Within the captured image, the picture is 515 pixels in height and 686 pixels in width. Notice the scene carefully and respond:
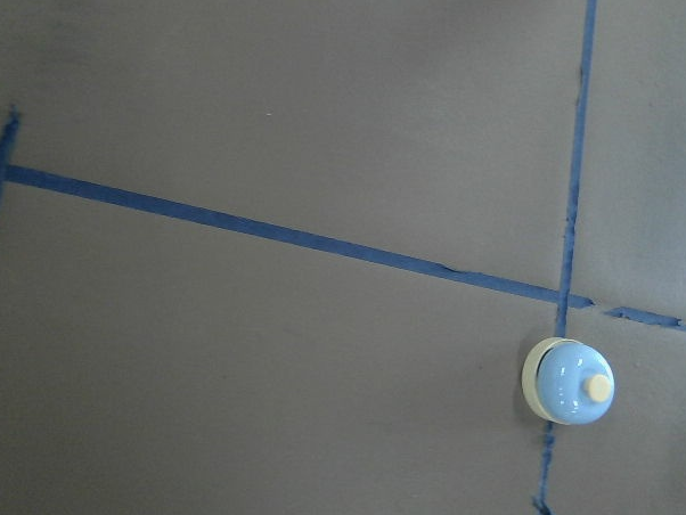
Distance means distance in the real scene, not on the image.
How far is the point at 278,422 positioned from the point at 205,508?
0.067m

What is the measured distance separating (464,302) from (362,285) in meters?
0.081

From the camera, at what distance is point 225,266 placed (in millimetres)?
342

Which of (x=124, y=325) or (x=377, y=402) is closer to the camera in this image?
(x=124, y=325)

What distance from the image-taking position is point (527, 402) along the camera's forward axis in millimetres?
404

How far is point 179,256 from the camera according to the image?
334mm

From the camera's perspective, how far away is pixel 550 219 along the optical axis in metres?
0.425

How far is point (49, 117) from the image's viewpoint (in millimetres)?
316

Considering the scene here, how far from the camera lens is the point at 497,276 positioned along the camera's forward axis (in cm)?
40.5

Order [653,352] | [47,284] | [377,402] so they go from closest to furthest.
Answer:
[47,284] < [377,402] < [653,352]

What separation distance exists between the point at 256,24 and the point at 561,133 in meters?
0.255

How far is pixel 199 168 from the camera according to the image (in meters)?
0.342

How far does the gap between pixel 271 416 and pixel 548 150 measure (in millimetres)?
297

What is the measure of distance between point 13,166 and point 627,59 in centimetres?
48.5

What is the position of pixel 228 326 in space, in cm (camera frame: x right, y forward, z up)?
(-7.3, 34.0, -4.4)

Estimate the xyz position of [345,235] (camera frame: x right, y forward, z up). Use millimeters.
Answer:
(2, 370, 16)

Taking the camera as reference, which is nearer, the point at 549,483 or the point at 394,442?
the point at 394,442

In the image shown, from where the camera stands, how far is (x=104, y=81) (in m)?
0.327

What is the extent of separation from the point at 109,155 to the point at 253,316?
5.27 inches

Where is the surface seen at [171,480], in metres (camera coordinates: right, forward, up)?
(-0.104, 0.322, -0.136)

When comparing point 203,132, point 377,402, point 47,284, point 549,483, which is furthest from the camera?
point 549,483

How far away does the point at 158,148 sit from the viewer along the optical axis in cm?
33.5
